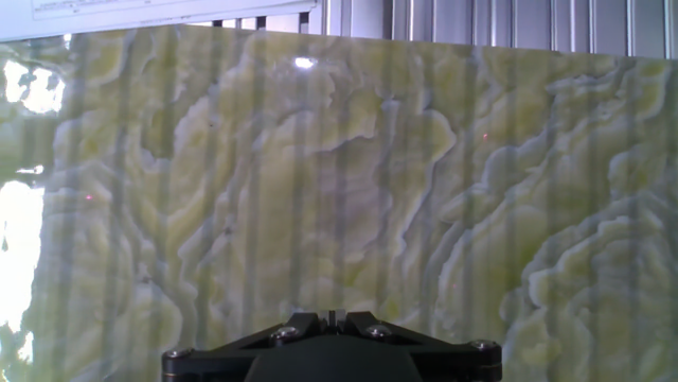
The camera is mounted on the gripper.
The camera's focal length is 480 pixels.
Operator: how far away is the surface at (362, 287) from the surface at (37, 48)
1. 36 cm
2. 75 cm
3. 154 cm
Robot: 1
Operator: For the log: distance between the surface at (37, 188) and the surface at (272, 137)?
1. 21 cm
2. 12 cm
Robot: 1
Operator: The surface at (272, 137) — depth?
1. 20 cm
2. 44 cm
Robot: 2
Operator: Along the viewing direction, how far away is the surface at (246, 137)?
1. 20 cm
2. 44 cm
Robot: 2
Operator: The surface at (37, 48) — depth?
1. 20 cm
2. 9 cm
3. 93 cm
4. 43 cm
Robot: 4
Operator: Compute the norm of the vector from the surface at (93, 174) to the surface at (139, 44).
1. 40 cm
2. 12 cm
3. 70 cm
4. 22 cm
Robot: 2
Operator: Let me know the depth of the surface at (139, 44).
1. 66 cm
2. 44 cm
Robot: 2
Operator: Could you estimate how far the surface at (37, 188) is from the camera?
1. 86 cm
2. 30 cm
3. 60 cm
4. 42 cm
Robot: 4
